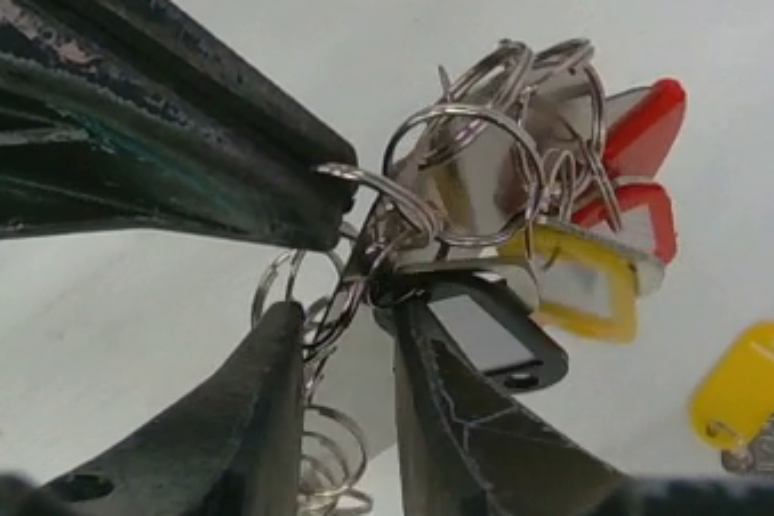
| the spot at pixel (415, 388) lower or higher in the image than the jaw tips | Lower. |
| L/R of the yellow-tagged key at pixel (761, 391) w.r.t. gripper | Right. |
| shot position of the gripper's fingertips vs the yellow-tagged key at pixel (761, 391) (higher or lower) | Higher. |
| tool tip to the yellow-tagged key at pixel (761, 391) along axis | 58 mm. |
